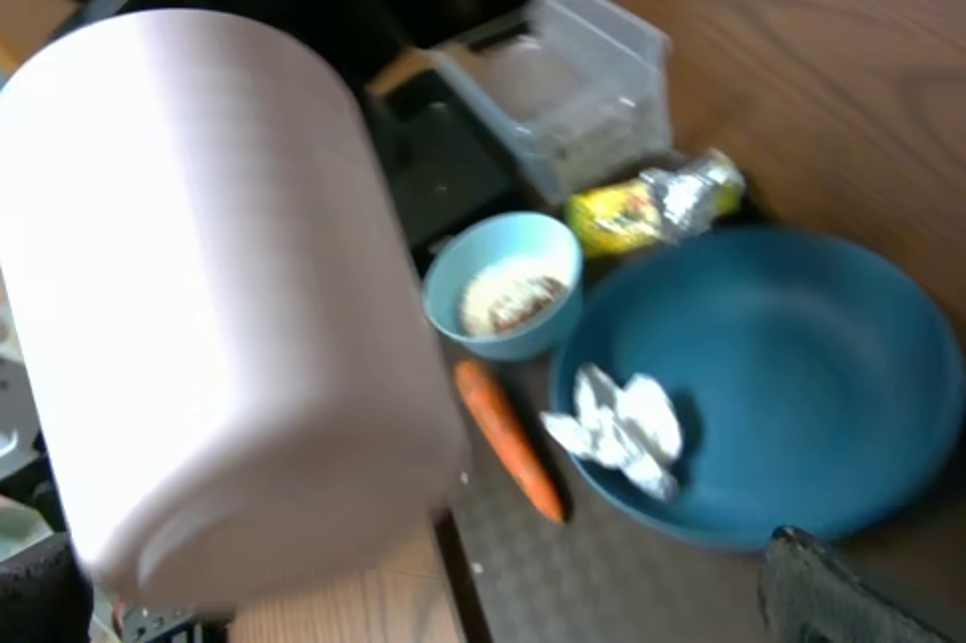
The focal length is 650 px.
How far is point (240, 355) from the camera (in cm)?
9.0
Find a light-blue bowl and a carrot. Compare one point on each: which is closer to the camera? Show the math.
Light-blue bowl: at (514, 233), depth ≈ 50.7 cm
Carrot: at (484, 397), depth ≈ 44.6 cm
Compare the depths: 44.6 < 50.7
Closer to the camera: carrot
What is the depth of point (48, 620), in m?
0.077
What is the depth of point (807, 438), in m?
0.358
